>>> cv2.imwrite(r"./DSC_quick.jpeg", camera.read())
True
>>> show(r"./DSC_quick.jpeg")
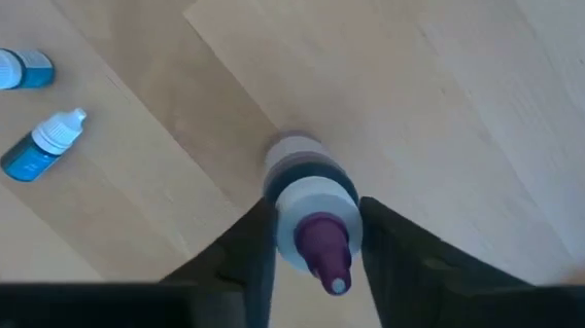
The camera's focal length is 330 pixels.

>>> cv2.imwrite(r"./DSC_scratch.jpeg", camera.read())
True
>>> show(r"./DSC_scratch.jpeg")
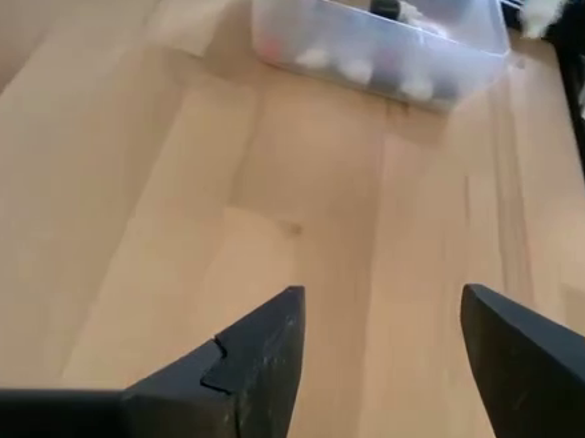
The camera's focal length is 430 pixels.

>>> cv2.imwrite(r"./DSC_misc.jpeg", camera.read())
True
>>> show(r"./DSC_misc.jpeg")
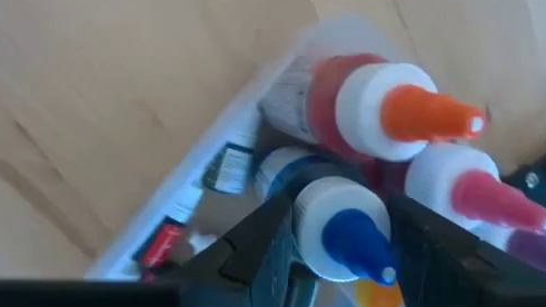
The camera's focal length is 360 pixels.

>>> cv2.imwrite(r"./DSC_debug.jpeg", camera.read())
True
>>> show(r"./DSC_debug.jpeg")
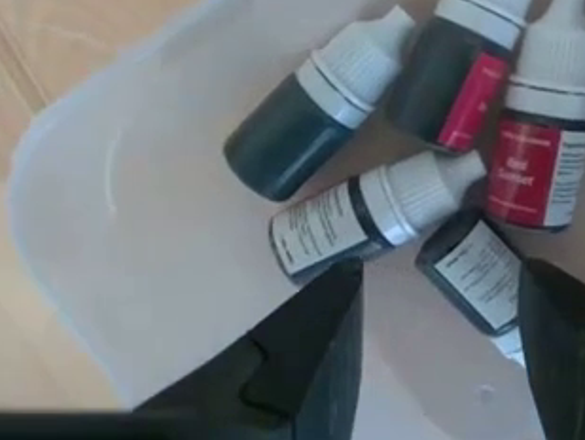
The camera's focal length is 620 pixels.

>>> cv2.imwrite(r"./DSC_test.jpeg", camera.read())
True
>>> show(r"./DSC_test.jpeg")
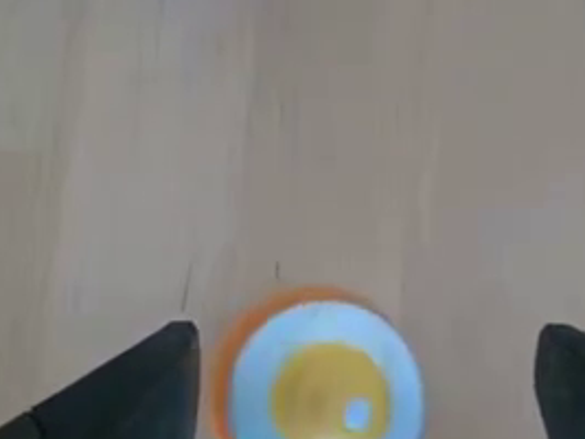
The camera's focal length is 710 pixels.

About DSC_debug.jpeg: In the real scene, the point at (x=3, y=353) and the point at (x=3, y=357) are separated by 1 millimeter, point to point.
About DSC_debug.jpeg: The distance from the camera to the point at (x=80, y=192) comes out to 166 millimeters.
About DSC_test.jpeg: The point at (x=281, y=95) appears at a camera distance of 199 millimeters.
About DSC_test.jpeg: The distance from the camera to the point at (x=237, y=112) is 197 millimeters.
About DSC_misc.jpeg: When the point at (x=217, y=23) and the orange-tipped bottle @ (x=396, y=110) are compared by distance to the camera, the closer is the orange-tipped bottle @ (x=396, y=110).
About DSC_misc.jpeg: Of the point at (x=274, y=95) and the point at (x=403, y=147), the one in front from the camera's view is the point at (x=403, y=147).
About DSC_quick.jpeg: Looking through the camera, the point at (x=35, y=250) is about 186 millimeters away.
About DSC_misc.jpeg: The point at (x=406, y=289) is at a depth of 85 millimeters.
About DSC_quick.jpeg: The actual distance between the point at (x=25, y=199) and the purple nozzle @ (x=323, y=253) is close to 183 millimeters.
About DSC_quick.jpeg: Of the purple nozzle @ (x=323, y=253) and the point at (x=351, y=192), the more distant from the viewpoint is the point at (x=351, y=192).
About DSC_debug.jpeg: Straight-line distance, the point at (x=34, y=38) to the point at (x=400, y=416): 132 millimeters.
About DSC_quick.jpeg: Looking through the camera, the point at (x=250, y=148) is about 184 millimeters away.
